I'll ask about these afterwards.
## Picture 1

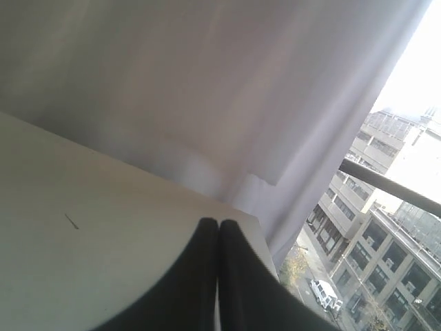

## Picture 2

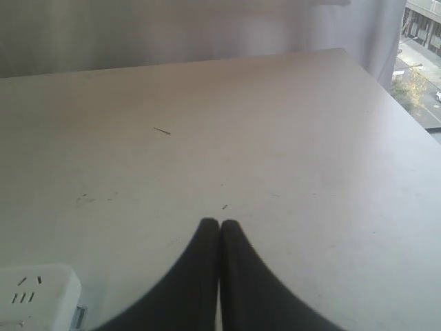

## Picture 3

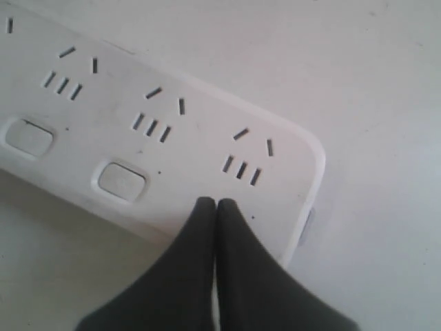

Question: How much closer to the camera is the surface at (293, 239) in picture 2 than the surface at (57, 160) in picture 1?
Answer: 13.2 inches

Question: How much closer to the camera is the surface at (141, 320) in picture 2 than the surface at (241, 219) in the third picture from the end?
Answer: 29.0 inches

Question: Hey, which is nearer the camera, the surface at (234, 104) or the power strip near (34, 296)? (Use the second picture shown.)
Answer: the power strip near (34, 296)

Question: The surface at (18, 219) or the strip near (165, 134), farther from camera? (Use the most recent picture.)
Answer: the surface at (18, 219)

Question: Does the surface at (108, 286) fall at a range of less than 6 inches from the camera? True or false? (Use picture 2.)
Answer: false

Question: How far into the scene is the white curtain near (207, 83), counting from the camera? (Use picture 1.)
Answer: approx. 29.8 inches

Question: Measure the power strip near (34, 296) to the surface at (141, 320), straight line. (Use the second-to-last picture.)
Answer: approx. 9.4 inches

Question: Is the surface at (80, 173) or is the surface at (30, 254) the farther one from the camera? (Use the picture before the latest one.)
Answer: the surface at (80, 173)

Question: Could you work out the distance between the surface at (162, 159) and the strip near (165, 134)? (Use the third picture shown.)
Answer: approx. 0.4 inches

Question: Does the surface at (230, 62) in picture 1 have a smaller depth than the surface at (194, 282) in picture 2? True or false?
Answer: false

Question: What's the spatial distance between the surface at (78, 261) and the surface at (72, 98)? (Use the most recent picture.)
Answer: approx. 3.1 inches

